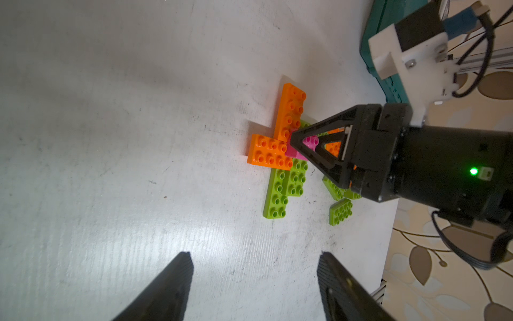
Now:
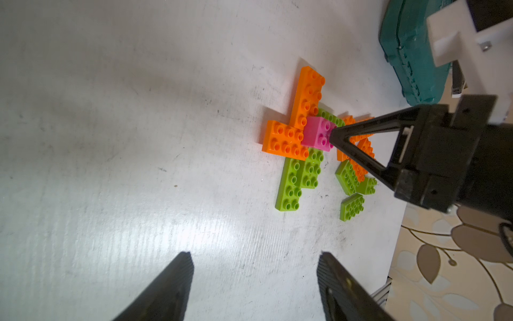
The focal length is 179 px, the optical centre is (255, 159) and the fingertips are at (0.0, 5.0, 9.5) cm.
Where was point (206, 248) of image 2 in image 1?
[196, 255]
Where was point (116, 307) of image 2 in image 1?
[108, 314]
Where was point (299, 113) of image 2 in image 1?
[282, 126]
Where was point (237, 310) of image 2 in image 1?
[228, 315]
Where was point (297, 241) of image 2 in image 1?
[286, 246]
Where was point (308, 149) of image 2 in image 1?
[292, 159]
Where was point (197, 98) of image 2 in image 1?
[185, 115]
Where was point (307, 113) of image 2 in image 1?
[289, 126]
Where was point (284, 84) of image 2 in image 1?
[268, 99]
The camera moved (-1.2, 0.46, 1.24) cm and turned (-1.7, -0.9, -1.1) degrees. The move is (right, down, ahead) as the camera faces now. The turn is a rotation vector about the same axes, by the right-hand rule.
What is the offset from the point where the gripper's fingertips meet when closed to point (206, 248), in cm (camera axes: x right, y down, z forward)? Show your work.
Match in image 1: (196, 255)
Lens distortion: small
Corrected for the turn = (196, 255) rotated by (1.7, 0.9, 1.1) degrees = (198, 247)
Parallax in x = 198 - 206 = -8 px, too small to triangulate
Estimated depth: about 18.2 cm
Right of the camera: about -4.9 cm
Down from the camera: about 8.4 cm
From the fingertips = (right, down, depth) - fingertips = (-4.9, 8.4, 18.2) - (0.0, 5.0, 9.5) = (-4.9, 3.4, 8.7) cm
Between the fingers? no
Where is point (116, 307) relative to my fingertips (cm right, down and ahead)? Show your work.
Match in image 1: (108, 314)
Lens distortion: small
Corrected for the turn = (108, 314) rotated by (1.7, 0.9, 1.1) degrees = (113, 300)
Parallax in y = 300 - 307 = -7 px, too small to triangulate
Estimated depth: about 14.3 cm
Right of the camera: about -11.1 cm
Down from the camera: about 11.0 cm
From the fingertips = (right, down, depth) - fingertips = (-11.1, 11.0, 14.3) - (0.0, 5.0, 9.5) = (-11.1, 6.0, 4.8) cm
Between the fingers? no
